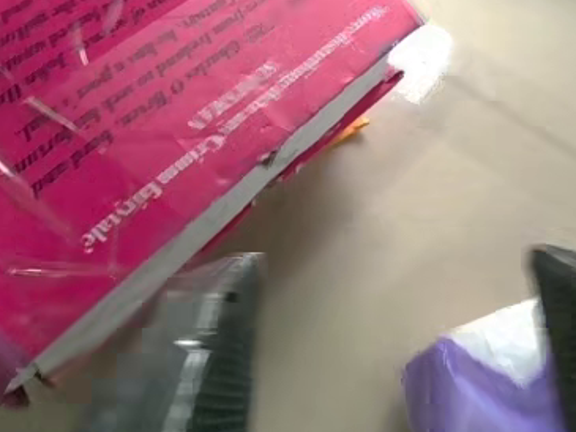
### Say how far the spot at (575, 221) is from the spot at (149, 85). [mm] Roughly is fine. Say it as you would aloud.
one hundred fifty-six millimetres

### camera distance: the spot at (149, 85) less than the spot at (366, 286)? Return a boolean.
true

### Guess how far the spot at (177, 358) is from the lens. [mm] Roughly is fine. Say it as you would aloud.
seventy millimetres

